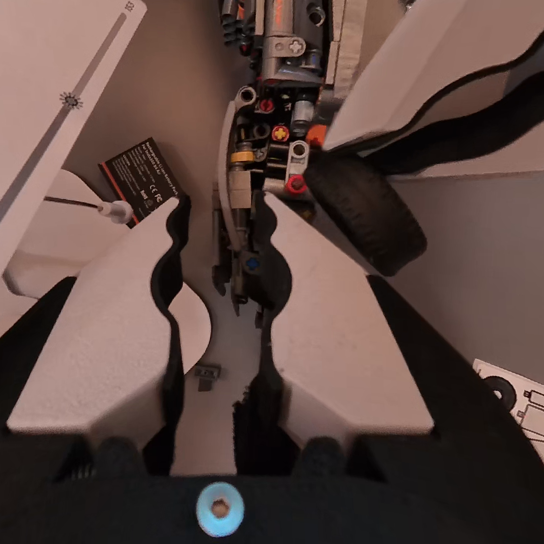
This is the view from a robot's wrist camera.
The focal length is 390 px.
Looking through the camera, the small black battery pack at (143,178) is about 0.239 m away.
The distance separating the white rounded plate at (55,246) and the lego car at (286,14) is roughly 0.199 m.
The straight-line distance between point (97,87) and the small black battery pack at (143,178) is 0.132 m.
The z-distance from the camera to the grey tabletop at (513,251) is 0.277 m.
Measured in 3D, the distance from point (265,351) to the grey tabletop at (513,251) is 0.254 m.
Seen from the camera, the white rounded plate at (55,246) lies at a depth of 0.243 m.
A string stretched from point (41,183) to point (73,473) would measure 0.063 m.
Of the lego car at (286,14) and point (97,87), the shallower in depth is point (97,87).
